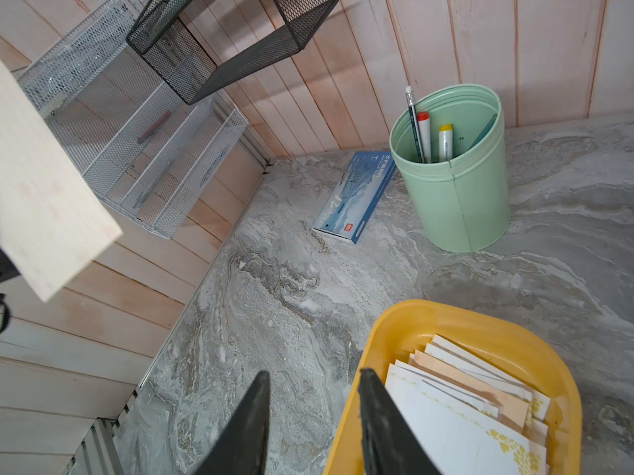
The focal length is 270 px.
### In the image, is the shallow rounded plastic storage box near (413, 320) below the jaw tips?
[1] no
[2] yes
1

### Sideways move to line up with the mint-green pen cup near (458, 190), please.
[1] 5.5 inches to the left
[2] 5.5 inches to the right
2

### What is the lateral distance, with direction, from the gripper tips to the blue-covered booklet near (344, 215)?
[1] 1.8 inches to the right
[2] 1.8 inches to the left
1

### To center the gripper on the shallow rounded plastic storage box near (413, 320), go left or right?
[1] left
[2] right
2

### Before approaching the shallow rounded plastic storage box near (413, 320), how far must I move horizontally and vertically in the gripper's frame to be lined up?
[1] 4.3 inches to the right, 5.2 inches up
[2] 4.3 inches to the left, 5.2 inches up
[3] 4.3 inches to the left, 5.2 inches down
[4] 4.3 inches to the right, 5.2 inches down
4

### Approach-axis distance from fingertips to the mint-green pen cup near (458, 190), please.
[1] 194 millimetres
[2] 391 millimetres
1

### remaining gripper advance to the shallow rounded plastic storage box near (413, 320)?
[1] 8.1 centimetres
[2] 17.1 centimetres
2

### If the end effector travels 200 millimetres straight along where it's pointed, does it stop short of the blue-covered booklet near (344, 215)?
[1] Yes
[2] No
1

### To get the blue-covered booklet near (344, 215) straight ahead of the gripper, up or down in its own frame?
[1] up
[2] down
2

